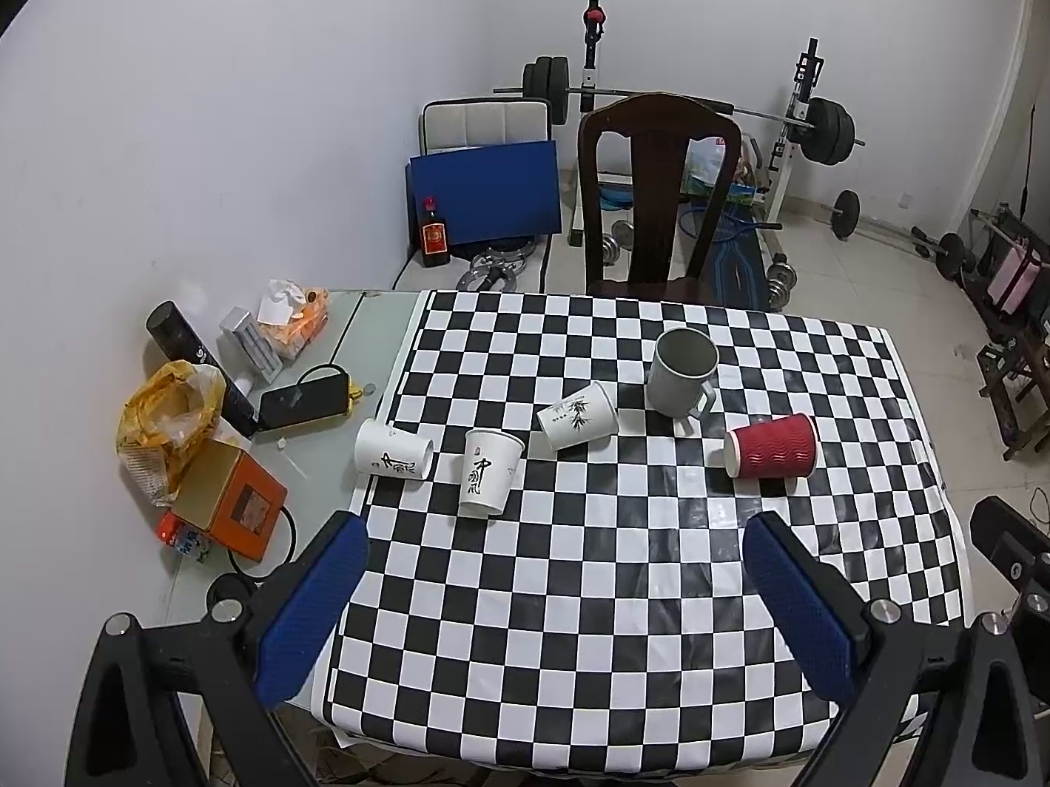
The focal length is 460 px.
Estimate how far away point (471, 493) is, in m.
0.49
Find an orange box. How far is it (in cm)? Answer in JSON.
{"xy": [226, 498], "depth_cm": 41.7}
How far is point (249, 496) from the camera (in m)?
0.46
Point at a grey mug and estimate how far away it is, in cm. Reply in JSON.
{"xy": [679, 388], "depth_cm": 55.8}
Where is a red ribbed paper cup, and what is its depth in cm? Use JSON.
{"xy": [769, 448], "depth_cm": 50.6}
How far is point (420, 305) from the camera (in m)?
0.75
